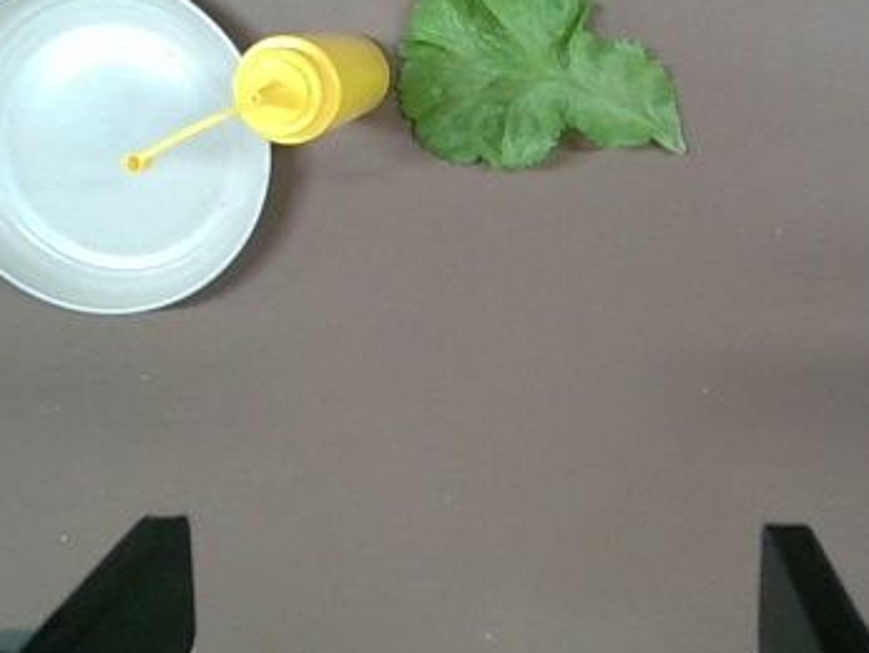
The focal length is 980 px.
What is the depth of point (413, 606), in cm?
61.6
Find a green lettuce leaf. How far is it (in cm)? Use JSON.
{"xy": [506, 69], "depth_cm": 55.0}
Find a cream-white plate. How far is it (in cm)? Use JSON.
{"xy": [81, 64], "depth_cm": 56.0}
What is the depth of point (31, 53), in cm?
55.8
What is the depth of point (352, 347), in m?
0.590
